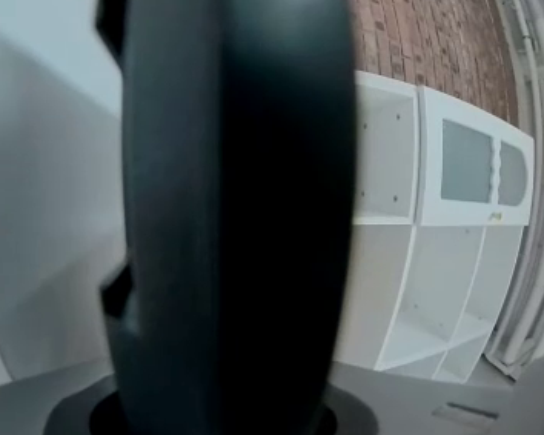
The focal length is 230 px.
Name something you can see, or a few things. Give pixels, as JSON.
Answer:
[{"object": "dark slab", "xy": [228, 200]}]

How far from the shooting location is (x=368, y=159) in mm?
632

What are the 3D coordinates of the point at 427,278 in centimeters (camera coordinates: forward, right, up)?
(78.6, 57.2, -20.9)

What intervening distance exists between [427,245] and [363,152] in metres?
0.433

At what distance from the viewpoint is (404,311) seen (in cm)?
86.4

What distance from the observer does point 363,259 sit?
0.679 m

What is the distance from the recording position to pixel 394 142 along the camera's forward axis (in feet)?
1.750

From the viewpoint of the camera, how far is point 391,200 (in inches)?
21.65

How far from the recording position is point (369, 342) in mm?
611

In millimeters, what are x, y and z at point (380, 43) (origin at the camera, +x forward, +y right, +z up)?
(748, 425, 630)

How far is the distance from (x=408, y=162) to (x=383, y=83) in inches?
6.77

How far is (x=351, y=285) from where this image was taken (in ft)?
2.389

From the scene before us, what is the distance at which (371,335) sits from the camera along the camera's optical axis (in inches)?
23.99

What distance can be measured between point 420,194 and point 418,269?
47.5cm
